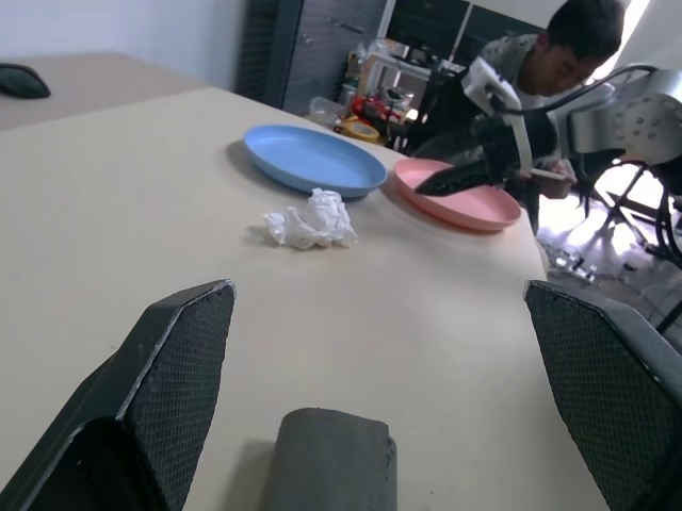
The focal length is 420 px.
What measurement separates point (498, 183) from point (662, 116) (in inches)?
5.79

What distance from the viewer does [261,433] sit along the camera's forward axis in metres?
0.218

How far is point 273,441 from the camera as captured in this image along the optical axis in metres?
0.217

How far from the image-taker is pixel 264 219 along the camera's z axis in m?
0.378

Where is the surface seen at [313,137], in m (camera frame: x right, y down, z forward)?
(-0.040, -0.179, 0.614)

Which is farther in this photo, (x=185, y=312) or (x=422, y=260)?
(x=422, y=260)

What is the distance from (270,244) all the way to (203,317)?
29.5 centimetres

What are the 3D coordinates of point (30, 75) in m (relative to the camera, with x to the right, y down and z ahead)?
(-0.384, -0.230, 0.510)

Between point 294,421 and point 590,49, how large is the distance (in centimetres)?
109.2

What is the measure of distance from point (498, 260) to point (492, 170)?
113 mm

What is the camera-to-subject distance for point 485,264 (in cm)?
46.4

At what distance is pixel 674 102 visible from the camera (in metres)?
0.355

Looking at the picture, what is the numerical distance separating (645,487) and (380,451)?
142 millimetres

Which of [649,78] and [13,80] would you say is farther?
[13,80]

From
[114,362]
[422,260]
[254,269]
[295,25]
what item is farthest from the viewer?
[295,25]

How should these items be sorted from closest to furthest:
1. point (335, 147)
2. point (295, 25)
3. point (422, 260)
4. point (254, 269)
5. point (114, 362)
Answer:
point (114, 362), point (254, 269), point (422, 260), point (335, 147), point (295, 25)

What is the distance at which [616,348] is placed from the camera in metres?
0.068

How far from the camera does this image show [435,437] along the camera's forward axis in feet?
0.814

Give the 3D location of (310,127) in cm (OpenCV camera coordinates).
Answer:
(-5.1, -22.5, 70.7)

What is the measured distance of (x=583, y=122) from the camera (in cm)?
39.6

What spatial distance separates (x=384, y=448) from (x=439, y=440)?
6.9 centimetres

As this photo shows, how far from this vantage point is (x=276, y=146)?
570mm

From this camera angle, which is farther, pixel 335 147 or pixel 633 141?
pixel 335 147
